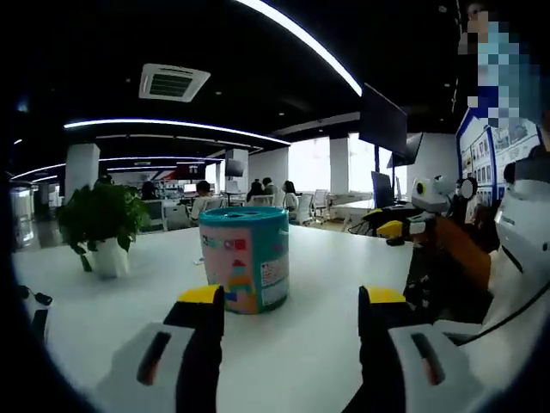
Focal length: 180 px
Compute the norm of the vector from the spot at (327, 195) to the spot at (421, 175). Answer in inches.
Roughly 101.9 in.
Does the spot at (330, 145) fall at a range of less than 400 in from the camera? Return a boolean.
True
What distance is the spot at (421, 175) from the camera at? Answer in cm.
Roughly 348.6 cm.
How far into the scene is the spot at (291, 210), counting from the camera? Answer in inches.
Roughly 129.8 in.
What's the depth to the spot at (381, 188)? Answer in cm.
Roughly 105.3 cm.
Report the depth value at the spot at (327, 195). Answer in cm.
Roughly 476.4 cm.
